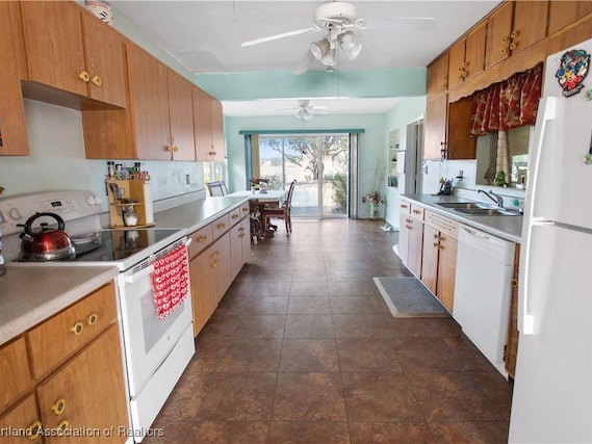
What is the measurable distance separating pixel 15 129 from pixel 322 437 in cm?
180

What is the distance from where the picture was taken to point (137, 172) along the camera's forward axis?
2351 mm

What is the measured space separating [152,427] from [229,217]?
1.91 meters

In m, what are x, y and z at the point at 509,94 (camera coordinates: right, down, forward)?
(1.72, -1.03, 2.62)

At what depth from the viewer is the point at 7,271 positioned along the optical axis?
4.38ft

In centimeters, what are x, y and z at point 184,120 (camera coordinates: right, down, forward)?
(-99, -91, 300)

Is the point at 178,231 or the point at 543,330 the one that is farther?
the point at 178,231

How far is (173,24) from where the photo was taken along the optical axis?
278 cm

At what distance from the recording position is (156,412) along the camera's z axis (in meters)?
1.70

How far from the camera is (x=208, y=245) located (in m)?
2.59

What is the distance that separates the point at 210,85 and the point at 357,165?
13.4ft

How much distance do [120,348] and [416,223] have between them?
2825 millimetres

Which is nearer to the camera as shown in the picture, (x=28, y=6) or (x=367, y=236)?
(x=28, y=6)

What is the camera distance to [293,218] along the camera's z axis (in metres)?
7.82

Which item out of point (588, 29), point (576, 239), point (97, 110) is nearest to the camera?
point (576, 239)

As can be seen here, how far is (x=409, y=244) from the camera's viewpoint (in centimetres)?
360

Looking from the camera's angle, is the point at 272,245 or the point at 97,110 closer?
the point at 97,110

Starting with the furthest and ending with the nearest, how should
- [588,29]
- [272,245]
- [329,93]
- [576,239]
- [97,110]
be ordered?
[272,245] > [329,93] > [97,110] > [588,29] > [576,239]

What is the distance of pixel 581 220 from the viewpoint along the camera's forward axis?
1.00m

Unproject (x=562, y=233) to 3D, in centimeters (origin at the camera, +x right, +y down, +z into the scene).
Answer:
(88, 4, 107)

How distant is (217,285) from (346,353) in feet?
3.97

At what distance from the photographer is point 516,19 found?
2.28m

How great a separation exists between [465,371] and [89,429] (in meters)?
1.95
